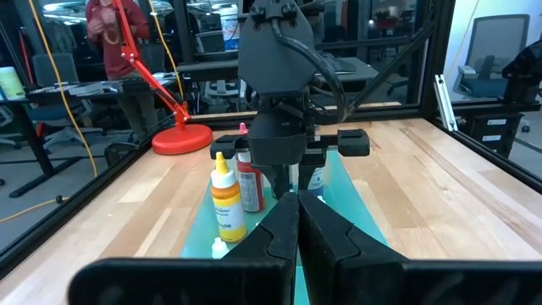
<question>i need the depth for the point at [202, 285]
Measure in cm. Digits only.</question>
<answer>3.5</answer>
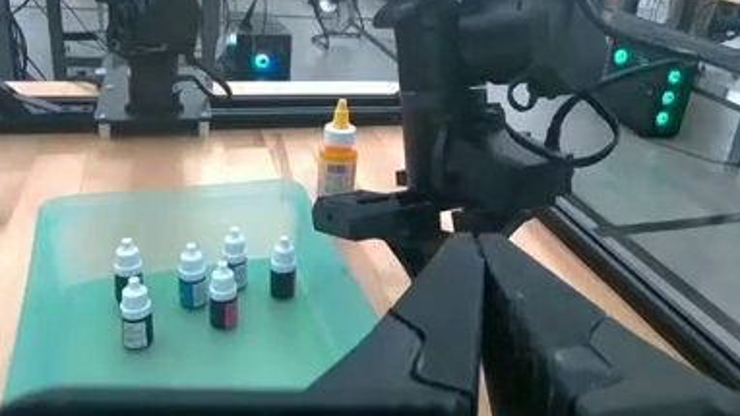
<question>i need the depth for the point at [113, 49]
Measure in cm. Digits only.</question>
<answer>69.8</answer>
